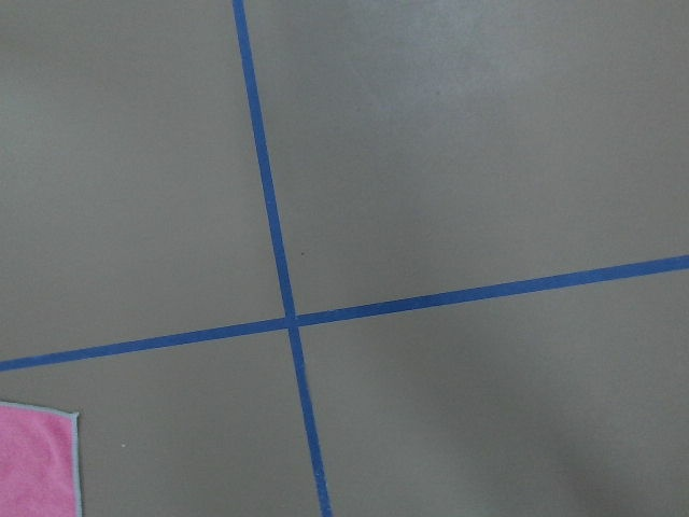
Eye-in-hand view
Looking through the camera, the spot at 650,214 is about 0.372 m away.
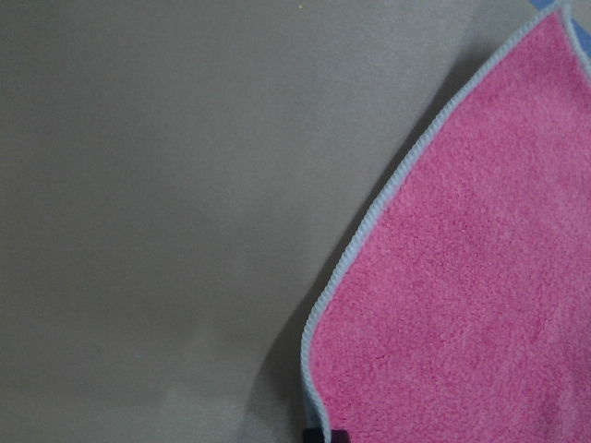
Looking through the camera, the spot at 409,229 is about 0.189 m away.
